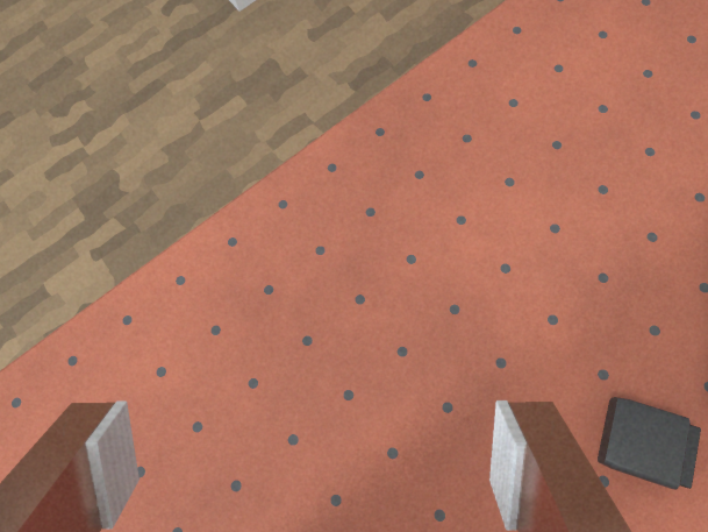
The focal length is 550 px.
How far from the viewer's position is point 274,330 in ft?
0.95

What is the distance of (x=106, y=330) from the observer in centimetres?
29.6

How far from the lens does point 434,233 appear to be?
0.30 metres

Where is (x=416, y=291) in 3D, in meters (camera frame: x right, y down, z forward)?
(0.033, 0.013, 0.291)

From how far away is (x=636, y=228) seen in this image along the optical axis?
0.29 m

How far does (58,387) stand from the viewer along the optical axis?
28.9cm

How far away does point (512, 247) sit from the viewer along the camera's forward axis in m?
0.29

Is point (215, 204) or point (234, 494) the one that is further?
point (215, 204)

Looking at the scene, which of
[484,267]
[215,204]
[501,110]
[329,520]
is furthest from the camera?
[215,204]

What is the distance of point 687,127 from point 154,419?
32.8cm

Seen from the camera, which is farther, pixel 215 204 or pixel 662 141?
pixel 215 204

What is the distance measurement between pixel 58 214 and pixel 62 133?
0.18 metres

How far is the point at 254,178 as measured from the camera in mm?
1041

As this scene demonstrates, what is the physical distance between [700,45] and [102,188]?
1.01m

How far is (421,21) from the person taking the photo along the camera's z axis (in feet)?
3.65

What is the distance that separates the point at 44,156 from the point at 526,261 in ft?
3.55

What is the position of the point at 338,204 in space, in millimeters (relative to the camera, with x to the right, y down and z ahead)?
(-8, -35, 307)
